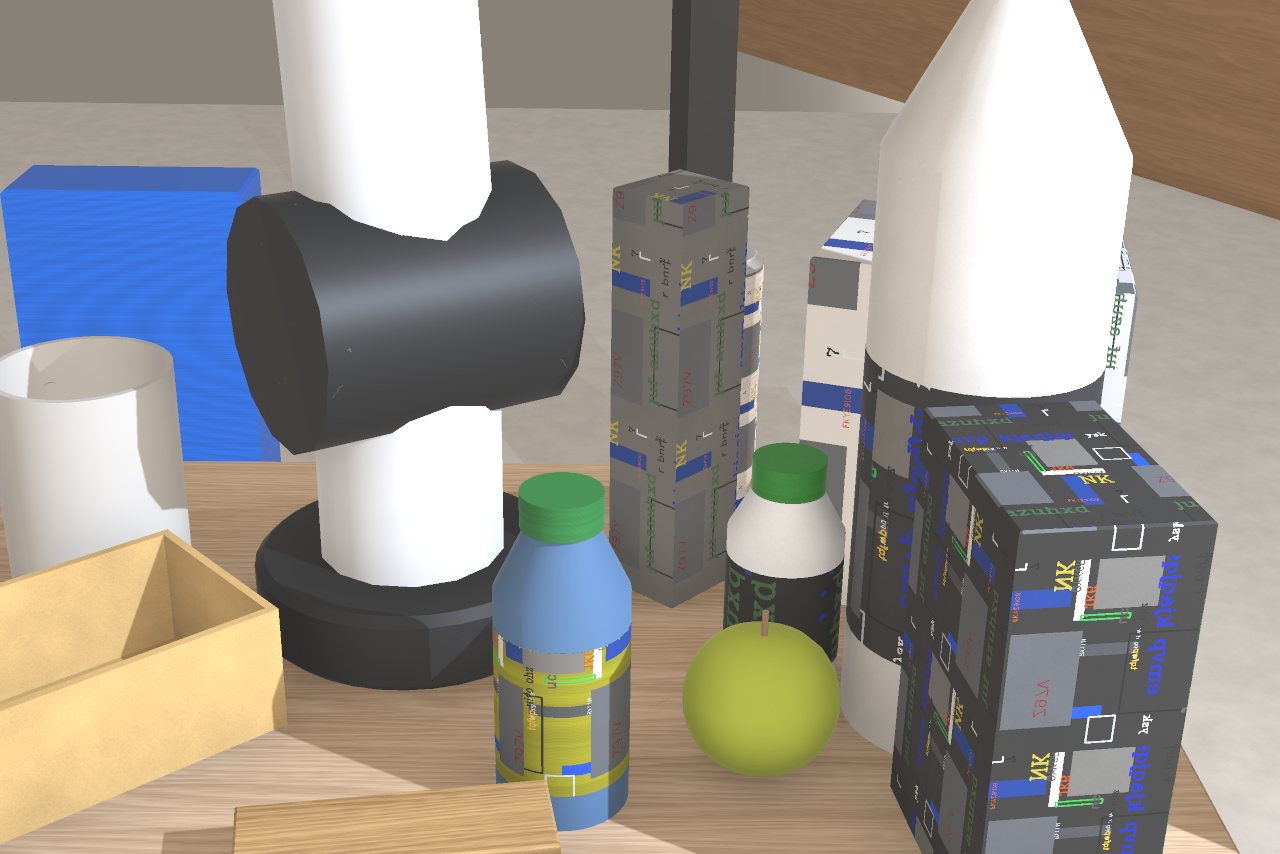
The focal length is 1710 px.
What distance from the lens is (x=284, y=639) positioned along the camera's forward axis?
2.337 feet

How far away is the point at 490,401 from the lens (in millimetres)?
699

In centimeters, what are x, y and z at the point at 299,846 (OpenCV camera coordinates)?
(-11.4, 14.0, 57.1)

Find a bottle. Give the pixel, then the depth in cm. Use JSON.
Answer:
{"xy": [563, 653], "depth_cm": 58.9}

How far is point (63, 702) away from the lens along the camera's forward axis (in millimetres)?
606

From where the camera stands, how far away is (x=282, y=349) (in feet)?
2.21

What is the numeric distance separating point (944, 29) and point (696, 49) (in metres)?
3.33

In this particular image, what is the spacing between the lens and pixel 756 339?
82.1cm

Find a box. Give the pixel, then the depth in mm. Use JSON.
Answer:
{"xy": [676, 378], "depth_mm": 724}

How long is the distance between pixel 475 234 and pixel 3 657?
0.25m

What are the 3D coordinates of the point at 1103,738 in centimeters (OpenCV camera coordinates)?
(14.5, 9.7, 53.2)

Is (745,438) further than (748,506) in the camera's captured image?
Yes

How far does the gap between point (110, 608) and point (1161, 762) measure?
420 millimetres

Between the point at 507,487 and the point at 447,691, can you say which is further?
the point at 507,487

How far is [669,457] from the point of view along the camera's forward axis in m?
0.74

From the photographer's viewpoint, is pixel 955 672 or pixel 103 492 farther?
pixel 103 492

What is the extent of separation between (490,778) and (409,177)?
0.23m

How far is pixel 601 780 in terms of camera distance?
0.61 meters

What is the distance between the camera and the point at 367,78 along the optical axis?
637mm
